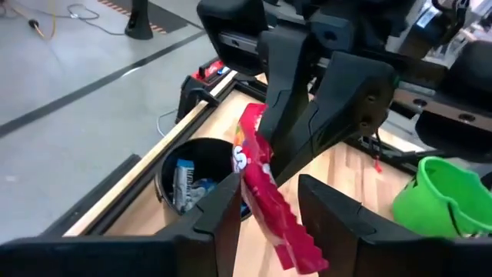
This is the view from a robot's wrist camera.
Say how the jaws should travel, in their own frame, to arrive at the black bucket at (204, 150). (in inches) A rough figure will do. Left by 3in, down by 4in, forward by 11in
